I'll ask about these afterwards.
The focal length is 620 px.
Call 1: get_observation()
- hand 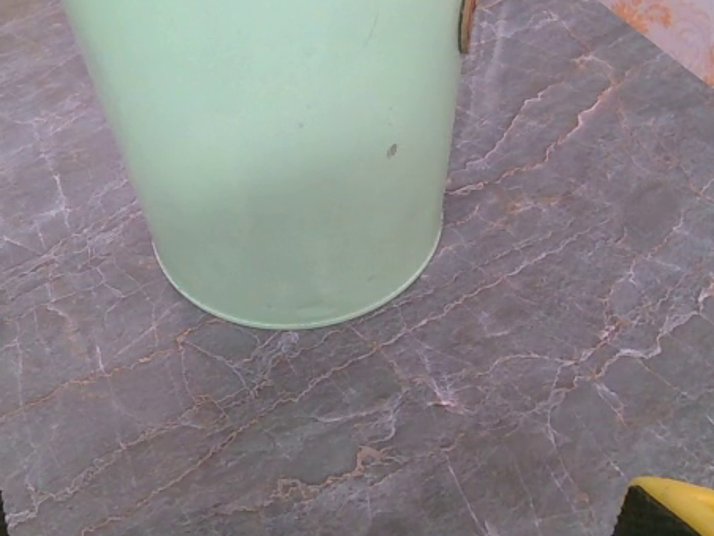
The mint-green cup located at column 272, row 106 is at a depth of 13.3 centimetres.
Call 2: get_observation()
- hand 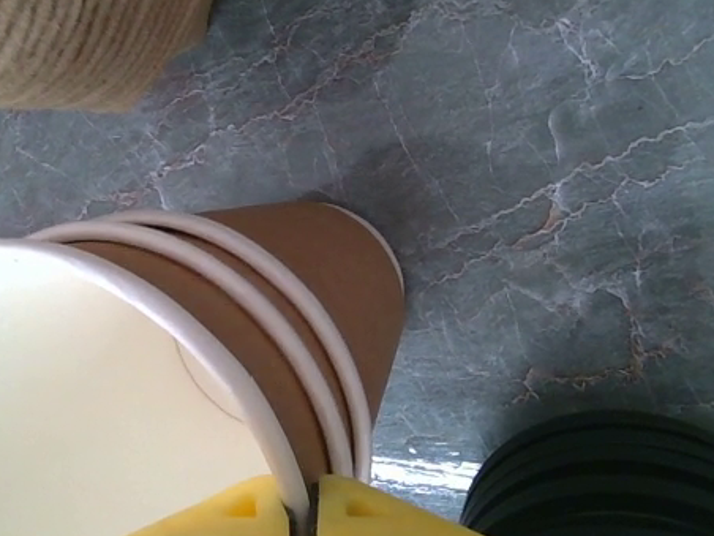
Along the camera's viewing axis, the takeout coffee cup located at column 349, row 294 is 13.9 centimetres out.
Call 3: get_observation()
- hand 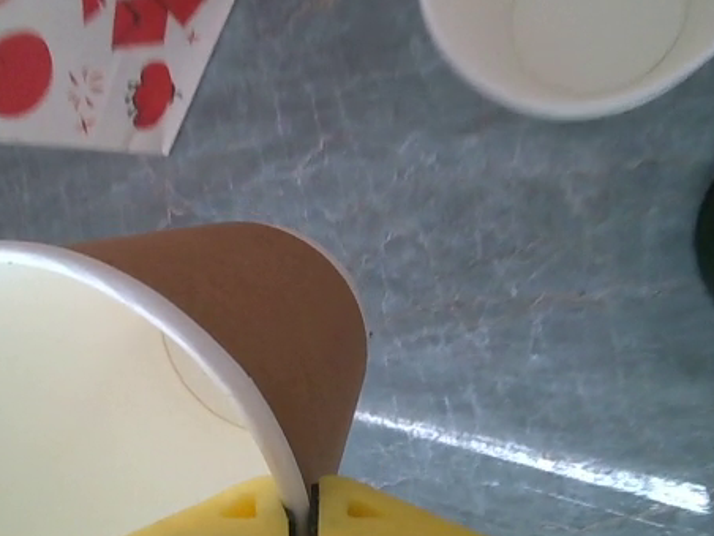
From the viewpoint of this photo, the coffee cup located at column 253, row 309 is 9.5 centimetres away.
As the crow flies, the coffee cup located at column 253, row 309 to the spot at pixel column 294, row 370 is 1.1 centimetres.
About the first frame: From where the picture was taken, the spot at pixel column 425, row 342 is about 19.2 centimetres away.
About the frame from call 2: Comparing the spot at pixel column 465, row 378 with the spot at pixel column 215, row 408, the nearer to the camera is the spot at pixel column 215, row 408.
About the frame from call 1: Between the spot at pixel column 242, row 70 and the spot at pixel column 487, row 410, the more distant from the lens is the spot at pixel column 487, row 410.
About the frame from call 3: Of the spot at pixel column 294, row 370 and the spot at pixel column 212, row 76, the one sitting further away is the spot at pixel column 212, row 76.
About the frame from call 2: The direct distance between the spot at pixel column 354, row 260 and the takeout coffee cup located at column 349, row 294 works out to 2.3 centimetres.
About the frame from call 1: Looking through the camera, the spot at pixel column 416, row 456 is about 16.8 centimetres away.
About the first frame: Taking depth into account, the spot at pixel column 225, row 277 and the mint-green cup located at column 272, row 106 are 6.5 centimetres apart.
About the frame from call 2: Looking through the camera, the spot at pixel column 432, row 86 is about 18.4 centimetres away.
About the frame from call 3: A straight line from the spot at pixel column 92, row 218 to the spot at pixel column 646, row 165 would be 31.1 centimetres long.
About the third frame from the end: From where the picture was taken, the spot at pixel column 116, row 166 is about 24.6 centimetres away.
